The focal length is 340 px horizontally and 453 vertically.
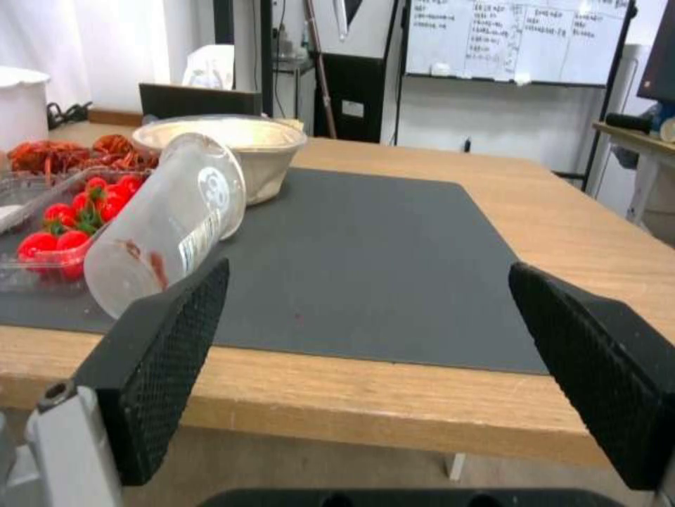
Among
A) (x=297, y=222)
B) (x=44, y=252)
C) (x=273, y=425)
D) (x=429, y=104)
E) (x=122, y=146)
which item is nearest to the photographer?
(x=273, y=425)

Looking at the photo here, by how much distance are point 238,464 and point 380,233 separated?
2.749 ft

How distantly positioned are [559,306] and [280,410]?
169mm

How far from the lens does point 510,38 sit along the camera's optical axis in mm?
2264

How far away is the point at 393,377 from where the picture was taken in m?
0.237

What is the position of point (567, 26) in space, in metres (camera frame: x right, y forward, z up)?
(1.533, 2.245, 1.151)

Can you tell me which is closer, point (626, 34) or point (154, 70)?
point (154, 70)

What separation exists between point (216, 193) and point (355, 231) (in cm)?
17.9

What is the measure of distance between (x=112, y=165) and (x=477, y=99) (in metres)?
2.794

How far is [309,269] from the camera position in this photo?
0.342 meters

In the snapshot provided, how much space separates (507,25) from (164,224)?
2609 millimetres

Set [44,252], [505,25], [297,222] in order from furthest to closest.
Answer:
[505,25], [297,222], [44,252]

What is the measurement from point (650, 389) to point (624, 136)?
1513 mm

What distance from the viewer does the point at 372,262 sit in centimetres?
36.4

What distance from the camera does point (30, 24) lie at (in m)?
0.729

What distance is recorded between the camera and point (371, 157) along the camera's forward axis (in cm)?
70.0

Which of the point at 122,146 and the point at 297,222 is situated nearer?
the point at 297,222

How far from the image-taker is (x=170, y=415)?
0.081 m

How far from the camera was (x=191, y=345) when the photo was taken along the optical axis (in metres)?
0.089

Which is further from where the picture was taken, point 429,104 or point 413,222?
point 429,104

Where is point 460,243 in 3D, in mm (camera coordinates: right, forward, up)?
(148, 412, 11)

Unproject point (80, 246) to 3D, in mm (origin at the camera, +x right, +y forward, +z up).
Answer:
(-209, 273, 6)

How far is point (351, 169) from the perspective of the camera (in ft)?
2.053
